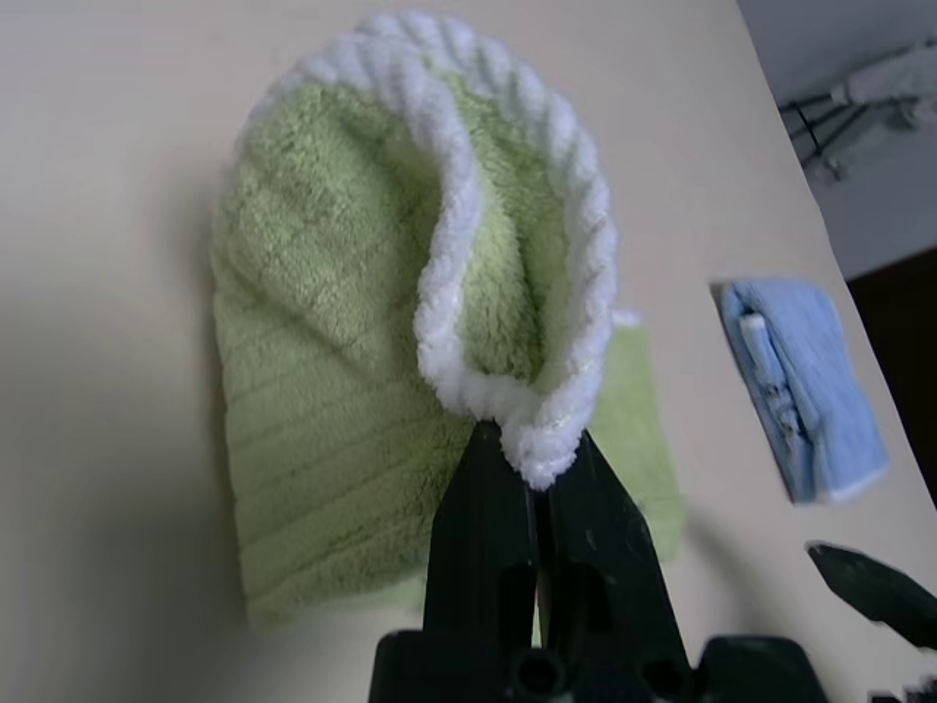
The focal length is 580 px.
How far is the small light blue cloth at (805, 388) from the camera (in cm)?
41.4
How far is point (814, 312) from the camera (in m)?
0.458
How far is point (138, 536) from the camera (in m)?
0.153
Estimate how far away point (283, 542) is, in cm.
12.6
